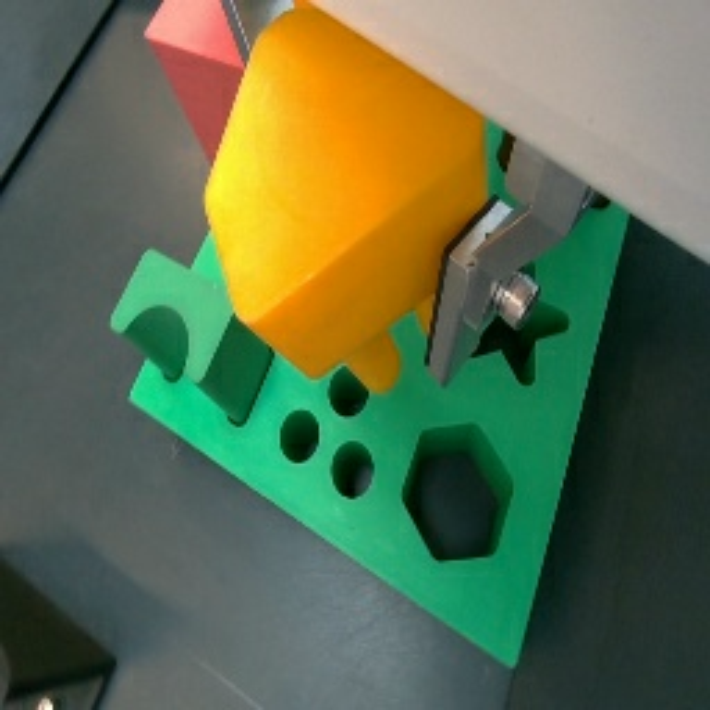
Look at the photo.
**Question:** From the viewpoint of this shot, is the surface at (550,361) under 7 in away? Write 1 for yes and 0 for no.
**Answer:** 0

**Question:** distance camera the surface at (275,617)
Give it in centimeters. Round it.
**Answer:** 25 cm from the camera.

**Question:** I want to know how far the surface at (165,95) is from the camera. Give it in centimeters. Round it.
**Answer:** Looks like 40 cm.

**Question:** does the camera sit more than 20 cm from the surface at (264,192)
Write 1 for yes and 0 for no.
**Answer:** 0

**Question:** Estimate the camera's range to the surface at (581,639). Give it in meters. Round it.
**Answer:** The surface at (581,639) sits about 0.20 m away.

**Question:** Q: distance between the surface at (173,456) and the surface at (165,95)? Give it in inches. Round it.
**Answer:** 10 in

